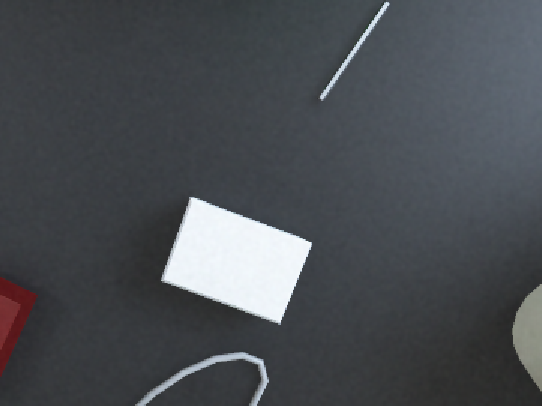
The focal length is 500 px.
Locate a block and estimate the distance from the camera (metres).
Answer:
[236,260], 0.186 metres

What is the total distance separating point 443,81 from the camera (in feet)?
0.713

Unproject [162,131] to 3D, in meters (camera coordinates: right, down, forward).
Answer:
(-0.045, -0.029, 0.205)

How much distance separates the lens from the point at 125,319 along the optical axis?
205mm

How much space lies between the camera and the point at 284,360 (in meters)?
0.213

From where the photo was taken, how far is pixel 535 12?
0.724ft

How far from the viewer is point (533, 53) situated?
22.1 cm

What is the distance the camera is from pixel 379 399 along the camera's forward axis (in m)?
0.218

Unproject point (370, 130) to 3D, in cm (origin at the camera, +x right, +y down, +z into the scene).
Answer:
(3.9, -2.8, 21.5)

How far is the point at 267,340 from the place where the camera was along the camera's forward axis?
21.2cm

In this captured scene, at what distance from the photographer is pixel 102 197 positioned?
203 mm
